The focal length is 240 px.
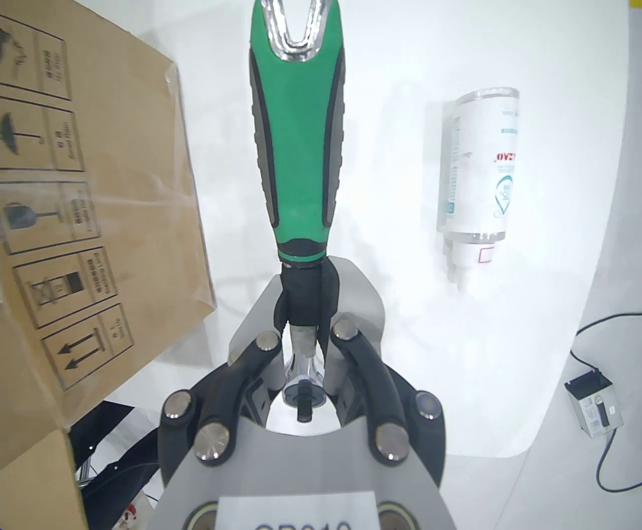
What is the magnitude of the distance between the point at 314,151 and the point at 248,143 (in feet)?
0.548

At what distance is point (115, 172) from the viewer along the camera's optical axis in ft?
0.504

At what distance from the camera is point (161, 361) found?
0.313m

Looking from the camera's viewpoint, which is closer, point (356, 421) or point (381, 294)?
point (356, 421)

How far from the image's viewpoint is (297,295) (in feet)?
0.350

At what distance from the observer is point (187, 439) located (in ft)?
0.203

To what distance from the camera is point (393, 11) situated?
15.9cm

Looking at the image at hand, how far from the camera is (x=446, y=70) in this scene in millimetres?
164

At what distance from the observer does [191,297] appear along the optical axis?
0.757 feet

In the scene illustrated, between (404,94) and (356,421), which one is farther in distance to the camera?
(404,94)

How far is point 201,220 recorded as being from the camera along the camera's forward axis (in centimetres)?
24.2

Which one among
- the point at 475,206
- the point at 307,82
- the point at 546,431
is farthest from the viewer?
the point at 546,431

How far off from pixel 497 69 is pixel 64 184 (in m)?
0.286

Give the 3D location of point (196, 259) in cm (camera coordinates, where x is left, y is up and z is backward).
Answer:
(11.5, 0.6, -23.6)

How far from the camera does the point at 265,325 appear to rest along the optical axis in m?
0.094

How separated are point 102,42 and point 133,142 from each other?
6.2cm

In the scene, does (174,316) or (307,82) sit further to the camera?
(174,316)

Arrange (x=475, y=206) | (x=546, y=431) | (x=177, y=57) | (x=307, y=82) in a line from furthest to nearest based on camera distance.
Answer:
1. (x=546, y=431)
2. (x=177, y=57)
3. (x=475, y=206)
4. (x=307, y=82)

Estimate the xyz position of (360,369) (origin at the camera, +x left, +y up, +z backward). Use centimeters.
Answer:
(-1.4, -3.1, -7.3)

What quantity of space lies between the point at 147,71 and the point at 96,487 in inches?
37.43

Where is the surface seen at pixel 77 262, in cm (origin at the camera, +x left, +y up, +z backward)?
(13.5, 0.2, -13.3)

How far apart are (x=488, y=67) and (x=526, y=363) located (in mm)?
253

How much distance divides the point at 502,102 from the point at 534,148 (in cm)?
6.0
